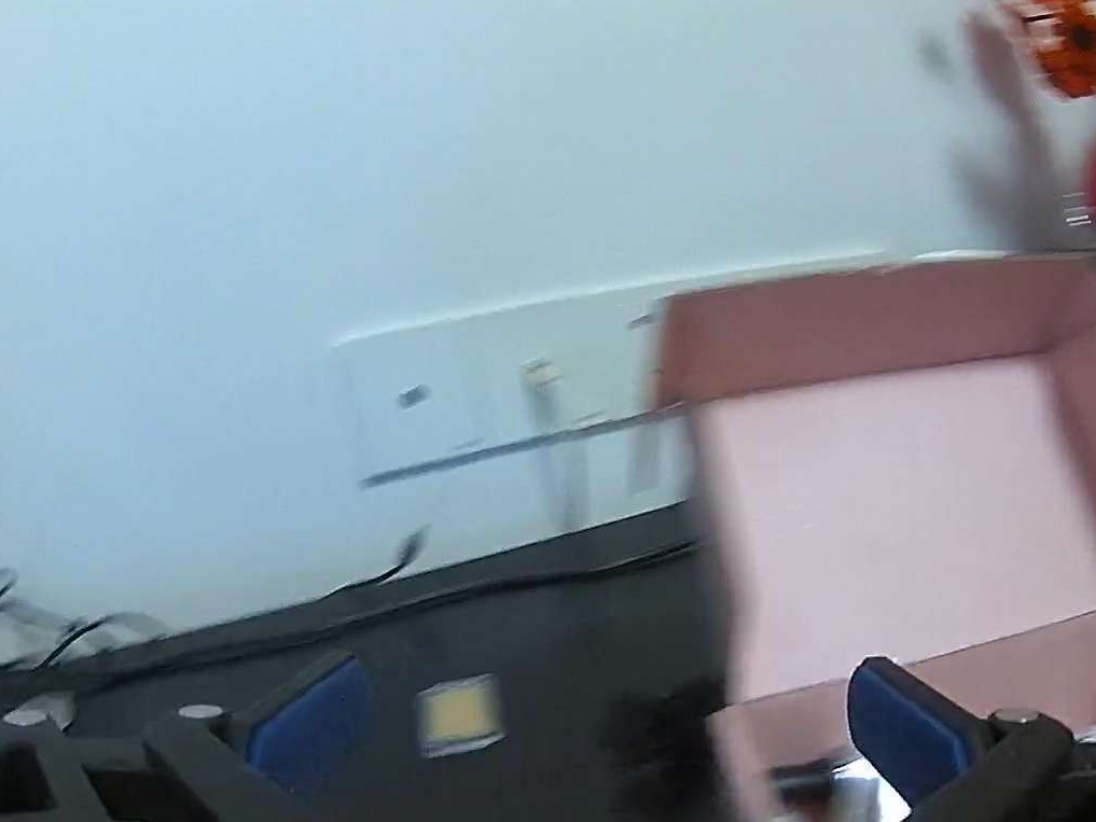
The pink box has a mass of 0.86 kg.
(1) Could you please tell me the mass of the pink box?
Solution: The pink box has a mass of 0.86 kg.
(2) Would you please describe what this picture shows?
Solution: A blurry view past two blue-padded gripper fingers shows an open pink box and a small yellow and white item on a dark surface, with black cables along a pale wall that has a white panel on it.
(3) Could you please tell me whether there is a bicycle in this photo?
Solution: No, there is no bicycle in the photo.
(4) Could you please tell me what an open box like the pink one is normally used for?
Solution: Holding or storing things
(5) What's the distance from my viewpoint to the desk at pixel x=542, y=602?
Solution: around 46.7 centimeters
